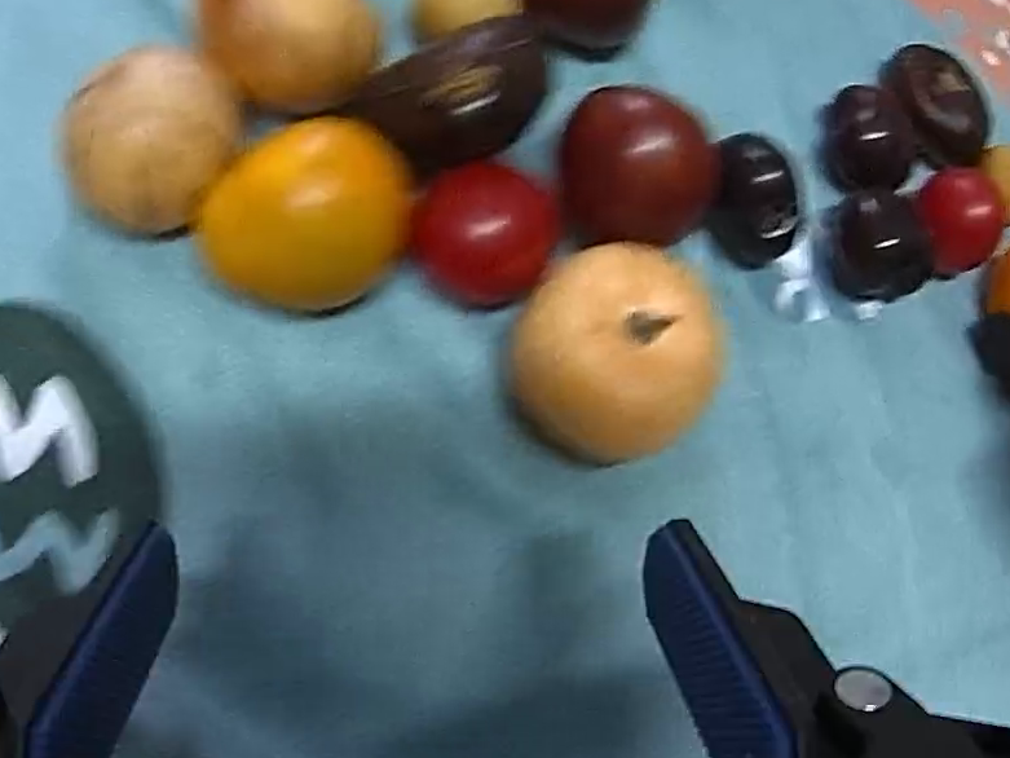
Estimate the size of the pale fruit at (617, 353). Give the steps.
Real size ≈ 4.5 cm
Edge pixels: (557, 444), (678, 262)
Size in the image = √((678 - 557)² + (444 - 262)²) = 219 px
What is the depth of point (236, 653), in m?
0.143
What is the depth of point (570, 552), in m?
0.159
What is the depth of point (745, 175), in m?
0.172
